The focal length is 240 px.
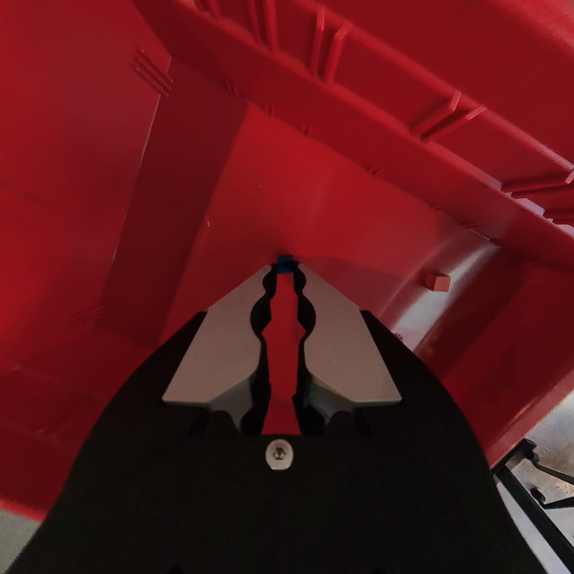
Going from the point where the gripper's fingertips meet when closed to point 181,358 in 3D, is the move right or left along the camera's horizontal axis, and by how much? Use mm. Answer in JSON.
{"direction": "left", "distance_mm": 33}

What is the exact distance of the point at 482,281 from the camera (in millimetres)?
167

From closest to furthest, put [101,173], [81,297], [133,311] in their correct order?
1. [101,173]
2. [81,297]
3. [133,311]

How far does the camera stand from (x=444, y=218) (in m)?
0.154

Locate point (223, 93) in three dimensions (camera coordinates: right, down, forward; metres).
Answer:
(-0.036, -0.111, 0.138)

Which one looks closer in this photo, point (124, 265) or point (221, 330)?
point (221, 330)

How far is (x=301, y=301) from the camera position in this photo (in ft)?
0.340

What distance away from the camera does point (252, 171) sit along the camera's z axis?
0.492 ft

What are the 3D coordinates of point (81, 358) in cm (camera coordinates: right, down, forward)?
(-13.5, 4.7, 15.7)

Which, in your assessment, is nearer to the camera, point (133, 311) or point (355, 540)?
point (355, 540)

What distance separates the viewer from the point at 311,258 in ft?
0.541

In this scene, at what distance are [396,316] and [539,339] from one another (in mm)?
80

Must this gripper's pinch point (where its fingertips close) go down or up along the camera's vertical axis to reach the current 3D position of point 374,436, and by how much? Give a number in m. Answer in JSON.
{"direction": "down", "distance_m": 0.049}

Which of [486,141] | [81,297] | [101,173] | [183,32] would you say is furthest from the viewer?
[81,297]

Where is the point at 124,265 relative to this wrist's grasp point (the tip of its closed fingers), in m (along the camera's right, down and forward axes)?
(-0.114, -0.001, 0.017)

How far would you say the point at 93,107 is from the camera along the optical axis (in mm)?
109

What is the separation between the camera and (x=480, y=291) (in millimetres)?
169

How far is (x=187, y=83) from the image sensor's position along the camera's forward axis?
137 millimetres

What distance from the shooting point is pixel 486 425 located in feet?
0.504

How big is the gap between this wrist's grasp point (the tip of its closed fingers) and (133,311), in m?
0.122

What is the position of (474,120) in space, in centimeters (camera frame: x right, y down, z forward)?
(6.1, -5.4, 7.8)

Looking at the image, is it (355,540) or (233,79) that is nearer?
(355,540)

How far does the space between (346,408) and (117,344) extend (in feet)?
0.594

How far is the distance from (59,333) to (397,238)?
0.228 metres

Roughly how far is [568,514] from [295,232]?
3044mm

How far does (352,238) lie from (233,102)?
0.352 ft
